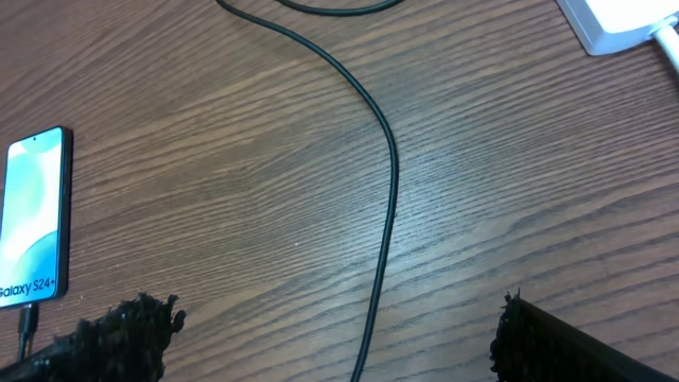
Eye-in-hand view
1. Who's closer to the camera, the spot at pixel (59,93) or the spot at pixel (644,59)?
the spot at pixel (644,59)
